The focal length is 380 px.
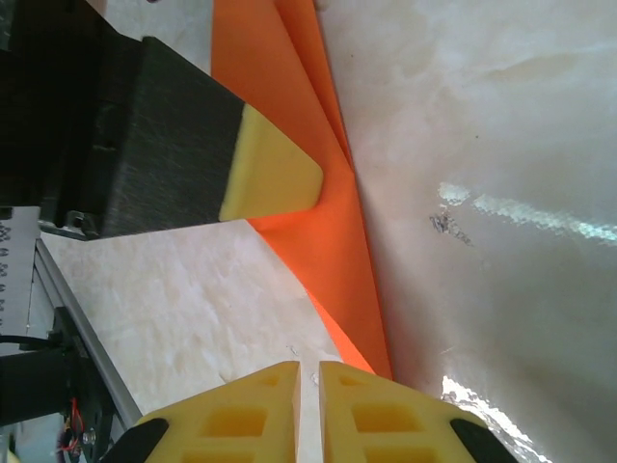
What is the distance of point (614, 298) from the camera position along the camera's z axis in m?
0.09

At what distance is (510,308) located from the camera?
10.2 cm

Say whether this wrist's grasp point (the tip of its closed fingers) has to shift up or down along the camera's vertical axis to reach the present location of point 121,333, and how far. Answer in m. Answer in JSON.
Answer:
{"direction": "down", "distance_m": 0.044}

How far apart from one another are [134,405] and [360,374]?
0.27 m

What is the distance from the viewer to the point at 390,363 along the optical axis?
128 mm

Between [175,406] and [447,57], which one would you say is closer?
[175,406]

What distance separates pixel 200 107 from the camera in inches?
3.90

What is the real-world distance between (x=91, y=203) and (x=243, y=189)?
0.138 feet

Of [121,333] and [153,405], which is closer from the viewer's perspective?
[153,405]

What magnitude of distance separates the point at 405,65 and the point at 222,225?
0.12 m

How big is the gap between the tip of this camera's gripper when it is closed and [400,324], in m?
0.04

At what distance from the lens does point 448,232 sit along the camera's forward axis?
0.12 meters

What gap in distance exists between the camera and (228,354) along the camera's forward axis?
0.642 feet

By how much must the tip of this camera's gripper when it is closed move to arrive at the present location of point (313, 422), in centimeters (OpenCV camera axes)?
(0.1, 4.0, 5.9)

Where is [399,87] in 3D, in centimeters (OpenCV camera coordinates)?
(3.1, -5.1, 13.0)

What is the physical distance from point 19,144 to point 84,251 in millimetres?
350

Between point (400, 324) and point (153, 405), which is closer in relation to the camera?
point (400, 324)

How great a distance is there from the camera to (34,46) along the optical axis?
7.9 cm

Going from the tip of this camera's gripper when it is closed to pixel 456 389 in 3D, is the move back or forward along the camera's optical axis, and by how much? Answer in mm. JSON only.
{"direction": "forward", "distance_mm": 18}

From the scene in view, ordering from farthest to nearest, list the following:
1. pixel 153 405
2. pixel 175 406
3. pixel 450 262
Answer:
1. pixel 153 405
2. pixel 450 262
3. pixel 175 406

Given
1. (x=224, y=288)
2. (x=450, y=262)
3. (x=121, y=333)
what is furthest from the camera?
(x=121, y=333)

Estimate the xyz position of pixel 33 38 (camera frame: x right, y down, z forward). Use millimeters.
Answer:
(-57, -41, 78)

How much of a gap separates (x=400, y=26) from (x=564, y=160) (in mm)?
72

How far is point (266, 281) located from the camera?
17.6cm

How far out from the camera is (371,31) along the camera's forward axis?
0.14 metres

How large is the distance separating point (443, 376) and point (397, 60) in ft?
0.34

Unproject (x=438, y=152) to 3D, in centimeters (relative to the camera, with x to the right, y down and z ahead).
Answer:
(4.1, -2.6, 11.9)
